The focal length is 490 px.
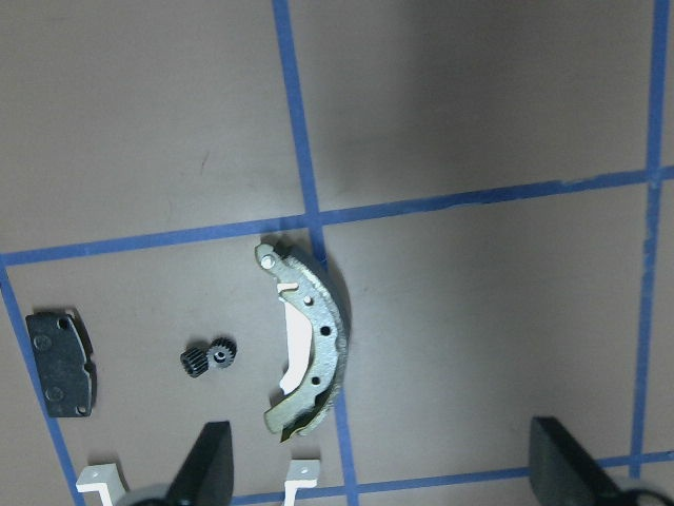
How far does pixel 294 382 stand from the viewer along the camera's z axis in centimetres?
37.9

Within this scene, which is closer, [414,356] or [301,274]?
[301,274]

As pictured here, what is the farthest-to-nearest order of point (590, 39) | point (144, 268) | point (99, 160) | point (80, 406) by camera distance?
point (80, 406) → point (144, 268) → point (99, 160) → point (590, 39)

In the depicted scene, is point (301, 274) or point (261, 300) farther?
point (261, 300)

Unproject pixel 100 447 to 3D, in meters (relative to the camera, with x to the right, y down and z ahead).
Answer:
(-0.203, 0.163, 0.412)

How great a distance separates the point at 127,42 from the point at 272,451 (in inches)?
12.94

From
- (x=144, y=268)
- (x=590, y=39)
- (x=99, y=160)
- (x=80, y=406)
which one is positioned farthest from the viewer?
(x=80, y=406)

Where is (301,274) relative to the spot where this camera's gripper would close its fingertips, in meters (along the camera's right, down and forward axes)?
(-0.039, -0.044, 0.184)

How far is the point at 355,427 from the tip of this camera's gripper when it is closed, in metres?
0.26

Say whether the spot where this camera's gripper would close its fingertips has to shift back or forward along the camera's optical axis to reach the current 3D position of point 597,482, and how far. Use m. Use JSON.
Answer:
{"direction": "back", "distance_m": 0.050}

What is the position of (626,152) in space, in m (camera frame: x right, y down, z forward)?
(0.197, -0.071, 0.335)

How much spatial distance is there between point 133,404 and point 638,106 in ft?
1.43

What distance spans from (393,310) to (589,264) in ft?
0.48

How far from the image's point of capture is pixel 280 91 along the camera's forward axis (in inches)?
12.85

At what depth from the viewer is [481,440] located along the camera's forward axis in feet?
1.33

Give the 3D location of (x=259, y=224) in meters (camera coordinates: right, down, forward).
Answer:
(-0.058, -0.022, 0.354)

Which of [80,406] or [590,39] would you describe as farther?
[80,406]

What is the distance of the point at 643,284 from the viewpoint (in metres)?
0.36

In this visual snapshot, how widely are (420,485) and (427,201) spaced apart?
247 mm

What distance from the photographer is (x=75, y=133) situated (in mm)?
335

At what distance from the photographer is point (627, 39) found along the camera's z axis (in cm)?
31.4

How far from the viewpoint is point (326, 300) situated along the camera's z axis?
33.9 cm

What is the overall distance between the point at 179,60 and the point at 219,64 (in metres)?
0.03

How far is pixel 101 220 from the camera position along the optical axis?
1.162 feet

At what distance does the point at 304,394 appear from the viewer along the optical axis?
1.235 ft

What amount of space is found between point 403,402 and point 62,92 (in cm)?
33.7

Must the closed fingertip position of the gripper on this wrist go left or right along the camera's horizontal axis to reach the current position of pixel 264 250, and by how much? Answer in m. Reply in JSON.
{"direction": "left", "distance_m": 0.065}
